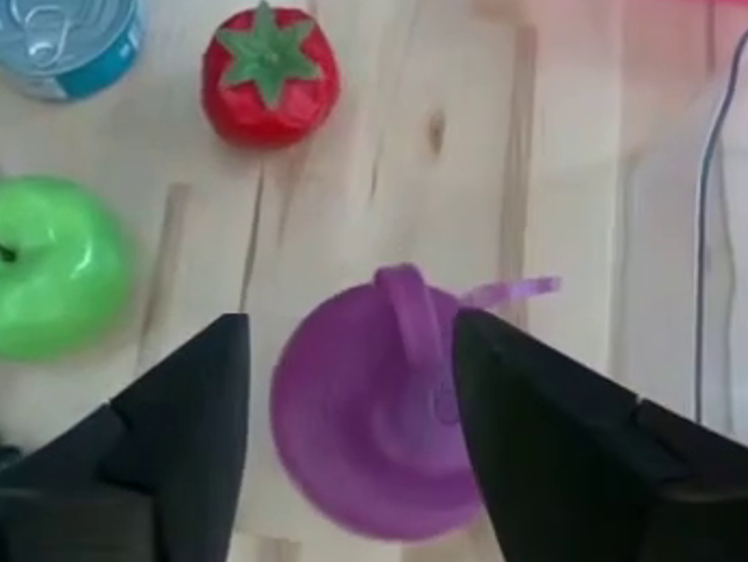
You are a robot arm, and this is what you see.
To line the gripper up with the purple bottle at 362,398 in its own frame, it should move 0.3 centimetres to the right and 3.0 centimetres down.
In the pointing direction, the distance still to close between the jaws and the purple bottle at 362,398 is 3.1 centimetres.
